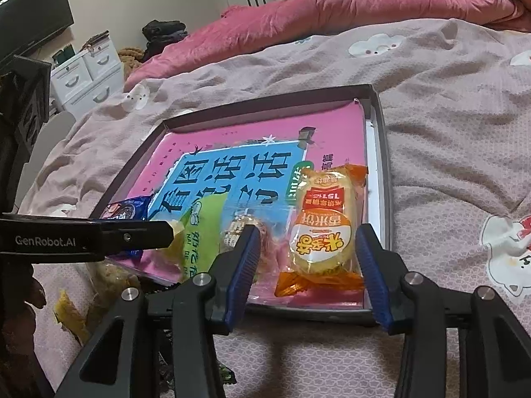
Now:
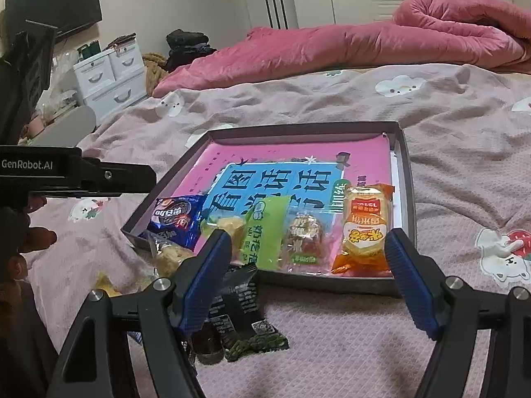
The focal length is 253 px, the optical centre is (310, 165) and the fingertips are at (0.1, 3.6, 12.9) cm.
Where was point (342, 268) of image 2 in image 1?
[290, 289]
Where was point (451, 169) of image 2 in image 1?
[443, 139]
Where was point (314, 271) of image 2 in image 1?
[255, 293]
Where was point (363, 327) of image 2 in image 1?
[322, 365]
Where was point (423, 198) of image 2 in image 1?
[407, 179]
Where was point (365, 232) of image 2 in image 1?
[319, 238]
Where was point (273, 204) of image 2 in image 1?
[209, 204]
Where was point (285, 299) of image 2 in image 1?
[229, 324]
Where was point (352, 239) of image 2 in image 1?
[300, 249]
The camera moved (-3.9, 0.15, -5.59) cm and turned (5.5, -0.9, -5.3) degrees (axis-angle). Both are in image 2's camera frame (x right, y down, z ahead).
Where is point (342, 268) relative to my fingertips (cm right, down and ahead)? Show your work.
In image 1: (290, 289)
Lens distortion: too large to triangulate
Estimated depth ≈ 17.2 cm
Right of the camera ≈ 2.4 cm
Down from the camera ≈ 7.5 cm
Offset = (right, down, depth) - fingertips = (2.4, 7.5, 17.2) - (0.1, 3.6, 12.9) = (2.3, 3.9, 4.3) cm
Between the fingers? no
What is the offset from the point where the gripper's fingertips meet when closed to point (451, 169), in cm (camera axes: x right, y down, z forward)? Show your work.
In image 1: (443, 139)
Lens distortion: too large to triangulate
Estimated depth ≈ 24.2 cm
Right of the camera ≈ 15.2 cm
Down from the camera ≈ 0.5 cm
Offset = (right, down, depth) - fingertips = (15.2, 0.5, 24.2) - (0.1, 3.6, 12.9) = (15.1, -3.1, 11.3) cm
Between the fingers? no
